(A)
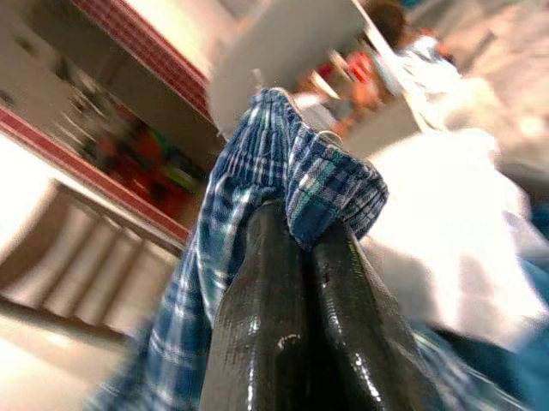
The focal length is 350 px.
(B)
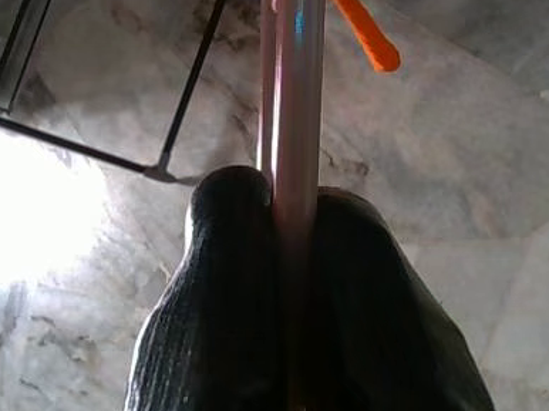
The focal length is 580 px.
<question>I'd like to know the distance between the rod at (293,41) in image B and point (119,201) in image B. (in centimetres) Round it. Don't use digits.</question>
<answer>one hundred fourteen centimetres</answer>
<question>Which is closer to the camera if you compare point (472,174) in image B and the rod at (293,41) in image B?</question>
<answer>the rod at (293,41) in image B</answer>
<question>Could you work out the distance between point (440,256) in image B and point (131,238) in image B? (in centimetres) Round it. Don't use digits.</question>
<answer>sixty-one centimetres</answer>
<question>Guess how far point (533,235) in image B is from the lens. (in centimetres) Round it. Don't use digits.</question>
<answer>seventy-three centimetres</answer>
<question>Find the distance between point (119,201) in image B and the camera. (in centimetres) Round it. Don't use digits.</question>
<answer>one hundred seventeen centimetres</answer>
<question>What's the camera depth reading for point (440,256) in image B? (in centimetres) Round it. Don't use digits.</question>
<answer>seventy-nine centimetres</answer>
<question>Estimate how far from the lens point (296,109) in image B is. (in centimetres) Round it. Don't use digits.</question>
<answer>eight centimetres</answer>
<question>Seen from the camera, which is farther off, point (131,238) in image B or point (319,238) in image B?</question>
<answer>point (131,238) in image B</answer>
